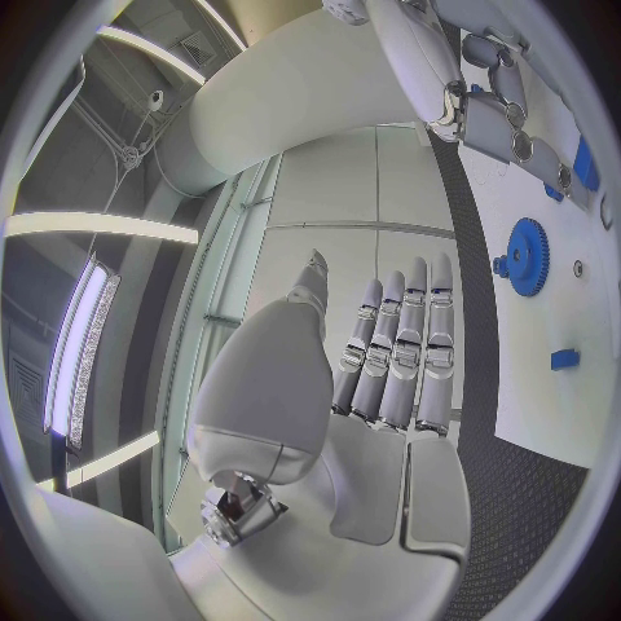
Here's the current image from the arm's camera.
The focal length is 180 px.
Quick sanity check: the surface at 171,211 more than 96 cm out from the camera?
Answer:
Yes.
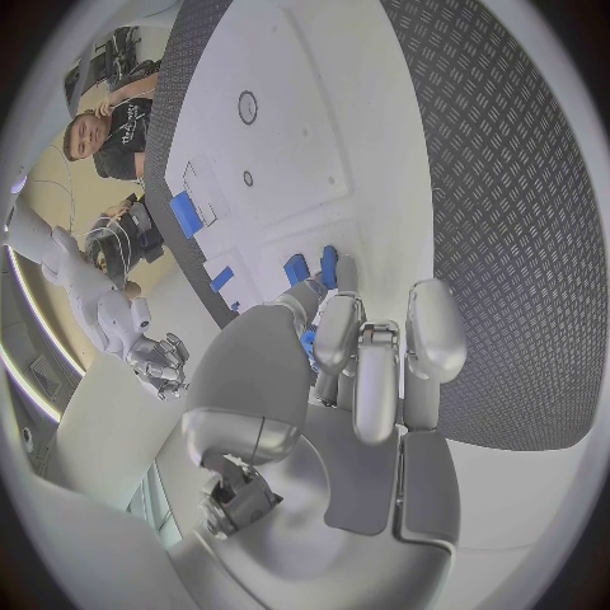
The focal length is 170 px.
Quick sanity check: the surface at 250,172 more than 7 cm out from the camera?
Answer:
Yes.
